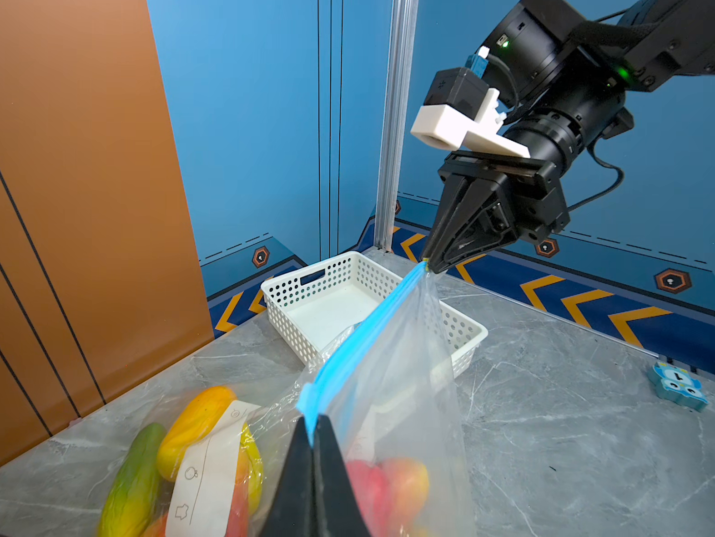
How far above or below the gripper's pointing line does the smooth blue plastic zipper strip located at x=320, y=391 sit in the in-hand camera?
up by 16 millimetres
Lateral offset, tool tip to the smooth blue plastic zipper strip located at x=320, y=391?
right by 1 millimetre
